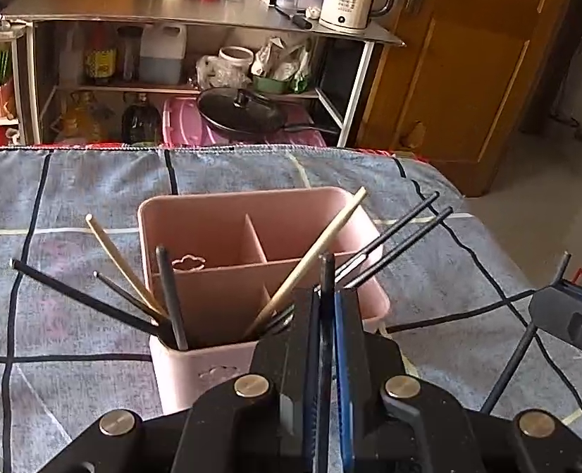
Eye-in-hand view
true distance the surface at (254, 211) to the pink caddy at pixel (258, 252) (m)	0.03
the surface at (34, 421) vs the surface at (114, 63) nearer	surface at (34, 421)
the pink caddy at pixel (258, 252) camera range (m)	0.28
